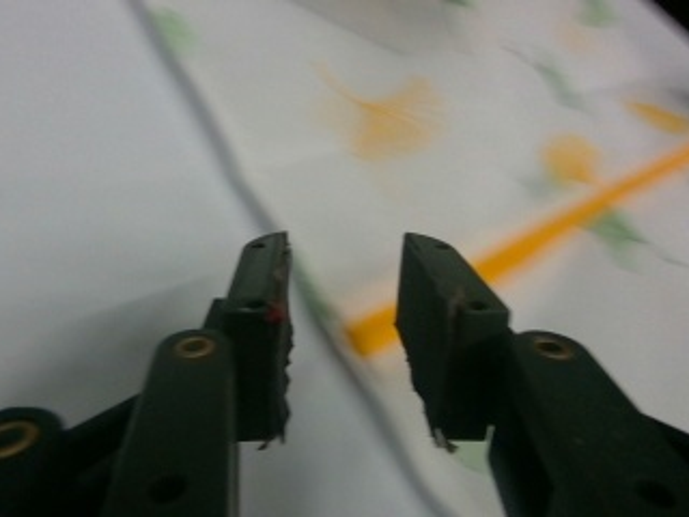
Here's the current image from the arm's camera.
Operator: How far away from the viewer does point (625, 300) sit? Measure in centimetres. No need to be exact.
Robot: 26 centimetres.
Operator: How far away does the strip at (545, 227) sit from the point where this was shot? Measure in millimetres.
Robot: 258 millimetres.
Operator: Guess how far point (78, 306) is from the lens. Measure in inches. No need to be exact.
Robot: 5 inches.
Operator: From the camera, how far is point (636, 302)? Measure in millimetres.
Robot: 263 millimetres.
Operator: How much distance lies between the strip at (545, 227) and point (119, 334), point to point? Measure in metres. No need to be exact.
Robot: 0.22 metres.
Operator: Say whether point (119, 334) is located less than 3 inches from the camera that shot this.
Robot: No.
